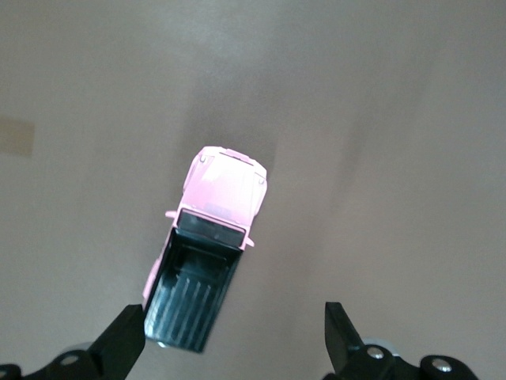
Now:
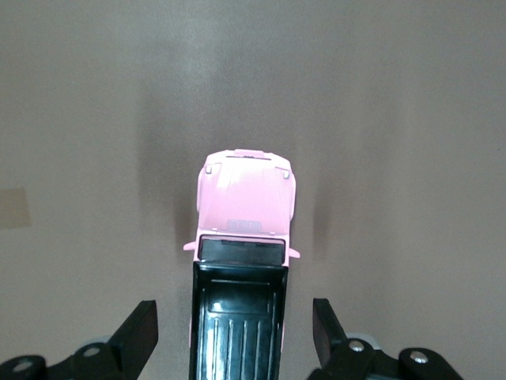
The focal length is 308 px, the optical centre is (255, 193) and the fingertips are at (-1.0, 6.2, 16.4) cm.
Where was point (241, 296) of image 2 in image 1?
[201, 262]
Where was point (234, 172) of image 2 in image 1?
[221, 167]
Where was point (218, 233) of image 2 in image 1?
[196, 210]
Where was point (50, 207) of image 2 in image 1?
[53, 147]
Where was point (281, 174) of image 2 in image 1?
[258, 179]
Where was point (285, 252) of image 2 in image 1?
[244, 239]
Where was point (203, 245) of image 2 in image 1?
[182, 216]
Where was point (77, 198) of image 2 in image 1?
[80, 145]
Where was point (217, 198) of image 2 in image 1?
[203, 183]
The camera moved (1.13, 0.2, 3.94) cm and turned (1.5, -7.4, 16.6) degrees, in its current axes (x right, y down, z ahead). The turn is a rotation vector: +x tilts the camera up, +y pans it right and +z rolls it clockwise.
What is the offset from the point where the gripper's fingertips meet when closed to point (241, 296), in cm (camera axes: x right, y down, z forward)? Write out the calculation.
Same point in image 1: (201, 262)
Lens distortion: small
Corrected for the turn = (201, 262) rotated by (-1.5, 7.4, -16.6) degrees = (263, 277)
Disparity in x = 263 - 241 = 22 px
Pixels from centre = 263 - 255 = 8 px
Depth = (focal length · move right - pixels from centre · move ahead) / disparity = (308 · 1.13 - 8 · 3.94) / 22 = (348.04 - 31.52) / 22 = 316.52 / 22 = 14.4 cm
Right of the camera = (x - centre x) · depth / focal length = (241 - 255) · 14.4 / 308 = -0.7 cm
Down from the camera = (y - centre y) · depth / focal length = (296 - 193) · 14.4 / 308 = 4.8 cm
From the fingertips = (right, down, depth) - fingertips = (-0.7, 4.8, 14.4) - (-1.0, 6.2, 16.4) = (0.3, -1.4, -2.0) cm
Between the fingers? maybe
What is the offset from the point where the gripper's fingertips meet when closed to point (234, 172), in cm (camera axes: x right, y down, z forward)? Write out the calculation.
Same point in image 1: (221, 167)
Lens distortion: small
Corrected for the turn = (221, 167) rotated by (-1.5, 7.4, -16.6) degrees = (256, 180)
Disparity in x = 256 - 234 = 22 px
Pixels from centre = 256 - 255 = 1 px
Depth = (focal length · move right - pixels from centre · move ahead) / disparity = (308 · 1.13 - 1 · 3.94) / 22 = (348.04 - 3.94) / 22 = 344.1 / 22 = 15.6 cm
Right of the camera = (x - centre x) · depth / focal length = (234 - 255) · 15.6 / 308 = -1.1 cm
Down from the camera = (y - centre y) · depth / focal length = (172 - 193) · 15.6 / 308 = -1.1 cm
From the fingertips = (right, down, depth) - fingertips = (-1.1, -1.1, 15.6) - (-1.0, 6.2, 16.4) = (-0.1, -7.3, -0.8) cm
Between the fingers? no
